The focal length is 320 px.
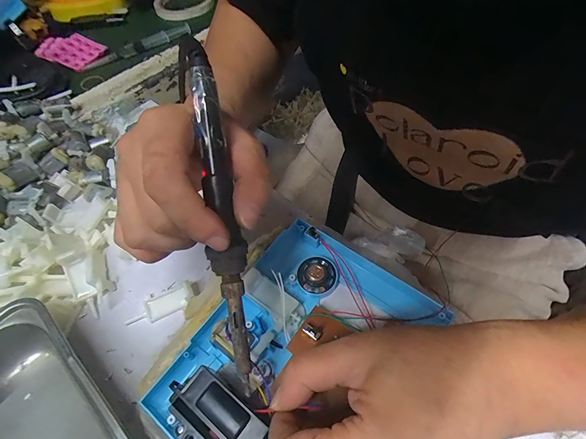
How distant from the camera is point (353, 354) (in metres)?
0.159

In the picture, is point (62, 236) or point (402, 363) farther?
point (62, 236)

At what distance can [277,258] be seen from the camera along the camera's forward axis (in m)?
0.257

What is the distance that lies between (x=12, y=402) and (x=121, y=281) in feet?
0.343

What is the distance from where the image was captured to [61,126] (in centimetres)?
35.7

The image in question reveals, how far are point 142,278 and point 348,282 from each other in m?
0.176

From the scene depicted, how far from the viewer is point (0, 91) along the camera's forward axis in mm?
393

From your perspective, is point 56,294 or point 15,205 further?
point 15,205

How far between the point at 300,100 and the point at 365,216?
811 mm

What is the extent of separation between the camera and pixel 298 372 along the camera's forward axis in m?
0.166

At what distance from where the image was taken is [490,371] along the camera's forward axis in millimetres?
147

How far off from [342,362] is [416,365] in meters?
0.035

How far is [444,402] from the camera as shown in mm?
134

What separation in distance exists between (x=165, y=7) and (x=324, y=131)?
0.362 m

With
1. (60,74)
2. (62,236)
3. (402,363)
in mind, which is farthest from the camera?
(60,74)

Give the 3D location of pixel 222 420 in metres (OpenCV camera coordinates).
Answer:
(-0.036, 0.103, 0.167)

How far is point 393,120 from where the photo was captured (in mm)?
216

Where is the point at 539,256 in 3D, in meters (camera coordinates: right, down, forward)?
(0.248, 0.037, 0.325)

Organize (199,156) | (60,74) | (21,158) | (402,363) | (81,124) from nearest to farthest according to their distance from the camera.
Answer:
(402,363)
(199,156)
(21,158)
(81,124)
(60,74)

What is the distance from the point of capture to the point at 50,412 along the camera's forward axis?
225 millimetres

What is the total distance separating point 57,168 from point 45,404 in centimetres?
23.0

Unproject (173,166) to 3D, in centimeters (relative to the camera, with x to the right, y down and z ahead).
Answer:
(-5.5, -2.4, 14.8)

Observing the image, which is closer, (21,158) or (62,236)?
(62,236)
